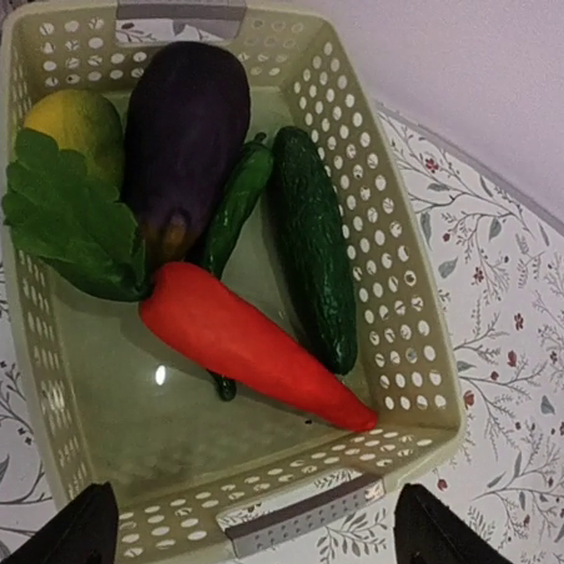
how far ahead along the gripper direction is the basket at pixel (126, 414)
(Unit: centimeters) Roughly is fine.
Approx. 12 cm

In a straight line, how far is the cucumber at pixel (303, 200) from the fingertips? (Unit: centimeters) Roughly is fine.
Approx. 20 cm

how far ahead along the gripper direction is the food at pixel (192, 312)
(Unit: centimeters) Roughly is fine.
Approx. 11 cm

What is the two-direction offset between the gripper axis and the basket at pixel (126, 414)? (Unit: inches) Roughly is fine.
Left: 3 in, down: 3 in

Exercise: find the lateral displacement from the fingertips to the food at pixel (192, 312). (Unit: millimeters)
Left: 28 mm

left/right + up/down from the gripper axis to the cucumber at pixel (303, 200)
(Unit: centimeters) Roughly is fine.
Right: 3 cm, up: 3 cm

